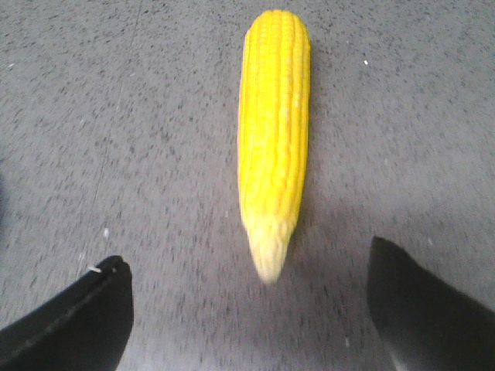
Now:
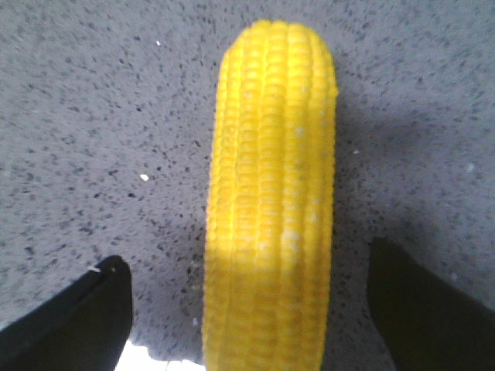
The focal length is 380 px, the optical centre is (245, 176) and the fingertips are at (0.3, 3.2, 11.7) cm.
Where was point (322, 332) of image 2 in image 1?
[302, 164]
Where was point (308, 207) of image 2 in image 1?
[293, 98]
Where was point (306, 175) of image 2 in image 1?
[292, 82]
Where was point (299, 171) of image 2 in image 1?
[288, 79]
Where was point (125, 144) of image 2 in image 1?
[187, 92]
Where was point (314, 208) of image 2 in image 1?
[296, 100]
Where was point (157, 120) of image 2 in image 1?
[205, 78]
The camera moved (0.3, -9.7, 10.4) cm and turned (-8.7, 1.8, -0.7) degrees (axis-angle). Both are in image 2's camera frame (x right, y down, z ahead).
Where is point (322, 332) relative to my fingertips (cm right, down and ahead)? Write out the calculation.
In image 1: (302, 164)
Lens distortion: small
With the camera's turn undone = (302, 164) rotated by (8.7, -1.8, 0.7) degrees = (291, 106)
Shift in y = 106 - 332 = -226 px
Pixels from centre = 106 - 176 = -70 px
Depth = (focal length * move down - pixels from centre * move ahead) / shift = (380 * (-9.7) - (-70) * 10.4) / (-226) = (-3686 - (-728)) / (-226) = -2958 / (-226) = 13.1 cm
Right of the camera = (x - centre x) * depth / focal length = (322 - 245) * 13.1 / 380 = 2.7 cm
Down from the camera = (y - centre y) * depth / focal length = (332 - 176) * 13.1 / 380 = 5.4 cm
Offset = (right, down, depth) - fingertips = (2.7, 5.4, 13.1) - (0.3, 3.2, 11.7) = (2.4, 2.2, 1.4) cm
Is that point where the fingertips would close? no
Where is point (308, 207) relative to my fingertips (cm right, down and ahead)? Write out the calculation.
In image 1: (293, 98)
Lens distortion: small
With the camera's turn undone = (293, 98) rotated by (8.7, -1.8, 0.7) degrees = (284, 36)
Shift in y = 36 - 207 = -171 px
Pixels from centre = 36 - 176 = -140 px
Depth = (focal length * move down - pixels from centre * move ahead) / shift = (380 * (-9.7) - (-140) * 10.4) / (-171) = (-3686 - (-1456)) / (-171) = -2230 / (-171) = 13.0 cm
Right of the camera = (x - centre x) * depth / focal length = (308 - 245) * 13.0 / 380 = 2.2 cm
Down from the camera = (y - centre y) * depth / focal length = (207 - 176) * 13.0 / 380 = 1.1 cm
Offset = (right, down, depth) - fingertips = (2.2, 1.1, 13.0) - (0.3, 3.2, 11.7) = (1.9, -2.1, 1.3) cm
Is that point where the fingertips would close? no
